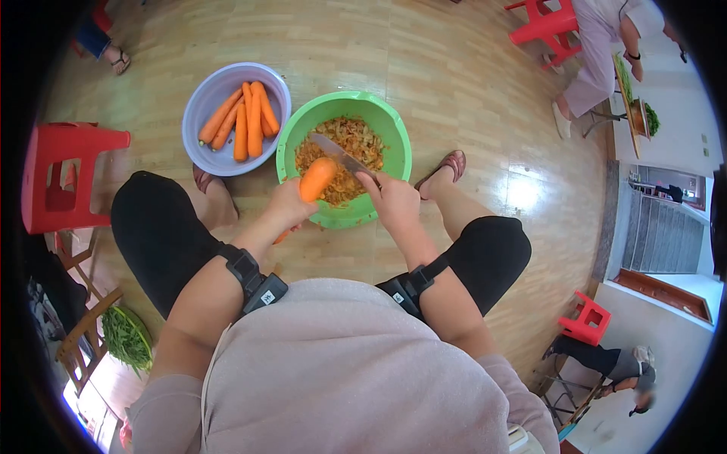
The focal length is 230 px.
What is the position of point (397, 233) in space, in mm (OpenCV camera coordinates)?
(33, 17, 360)

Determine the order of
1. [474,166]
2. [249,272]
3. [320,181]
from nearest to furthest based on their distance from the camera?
[249,272]
[320,181]
[474,166]

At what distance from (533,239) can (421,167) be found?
795mm

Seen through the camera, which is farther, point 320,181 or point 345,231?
point 345,231

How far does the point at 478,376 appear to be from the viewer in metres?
0.166

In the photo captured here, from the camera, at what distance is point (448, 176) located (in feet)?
2.283

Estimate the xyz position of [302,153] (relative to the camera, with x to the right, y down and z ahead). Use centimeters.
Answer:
(-20.6, -19.6, 61.2)

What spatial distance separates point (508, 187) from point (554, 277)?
89.7 cm

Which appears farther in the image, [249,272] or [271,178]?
[271,178]

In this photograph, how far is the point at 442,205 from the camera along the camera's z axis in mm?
608

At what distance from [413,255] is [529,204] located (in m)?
0.975

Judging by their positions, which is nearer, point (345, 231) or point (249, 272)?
point (249, 272)

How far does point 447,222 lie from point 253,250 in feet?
1.468

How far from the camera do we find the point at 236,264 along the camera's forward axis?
24.1cm

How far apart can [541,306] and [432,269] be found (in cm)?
149.8

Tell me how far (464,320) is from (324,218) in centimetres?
38.7

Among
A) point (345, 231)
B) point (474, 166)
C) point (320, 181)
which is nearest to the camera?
point (320, 181)

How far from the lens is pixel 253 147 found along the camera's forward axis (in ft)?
1.704

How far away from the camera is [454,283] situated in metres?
0.336

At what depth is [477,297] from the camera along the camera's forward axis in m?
0.408

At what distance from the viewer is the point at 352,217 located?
58.6 cm

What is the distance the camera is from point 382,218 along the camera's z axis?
0.369 meters

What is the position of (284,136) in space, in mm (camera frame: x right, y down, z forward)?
(-214, -204, 493)
